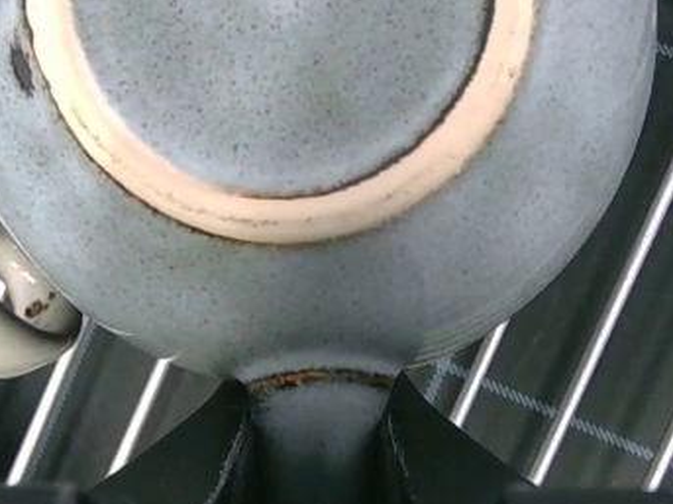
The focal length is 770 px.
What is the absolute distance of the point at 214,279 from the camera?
0.095 meters

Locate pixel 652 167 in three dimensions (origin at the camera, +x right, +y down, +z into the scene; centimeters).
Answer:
(9.1, -2.4, 22.2)

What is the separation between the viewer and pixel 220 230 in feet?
0.302

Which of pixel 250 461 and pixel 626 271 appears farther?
pixel 626 271

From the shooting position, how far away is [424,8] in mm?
88

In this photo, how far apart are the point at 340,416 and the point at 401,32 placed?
5.0 centimetres

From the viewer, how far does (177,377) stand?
9.23 inches

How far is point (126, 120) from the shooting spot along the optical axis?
0.090 meters

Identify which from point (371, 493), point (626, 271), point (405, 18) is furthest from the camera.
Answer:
point (626, 271)

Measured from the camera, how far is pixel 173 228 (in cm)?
9.3

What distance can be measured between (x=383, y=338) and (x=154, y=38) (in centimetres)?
4.6

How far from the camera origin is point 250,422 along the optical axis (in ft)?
0.353

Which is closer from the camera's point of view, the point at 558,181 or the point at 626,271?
the point at 558,181

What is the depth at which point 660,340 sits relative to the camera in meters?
0.219

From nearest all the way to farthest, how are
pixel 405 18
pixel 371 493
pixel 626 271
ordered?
pixel 405 18, pixel 371 493, pixel 626 271

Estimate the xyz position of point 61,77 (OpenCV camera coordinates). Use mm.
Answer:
(-32, -20, 90)

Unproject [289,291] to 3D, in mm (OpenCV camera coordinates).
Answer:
(-6, 5, 95)

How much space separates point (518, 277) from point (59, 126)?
6.0 centimetres

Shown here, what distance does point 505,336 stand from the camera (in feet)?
0.736

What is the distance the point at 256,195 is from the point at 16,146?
1.22 inches

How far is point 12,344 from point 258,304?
0.254 feet

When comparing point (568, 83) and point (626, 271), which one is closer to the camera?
point (568, 83)
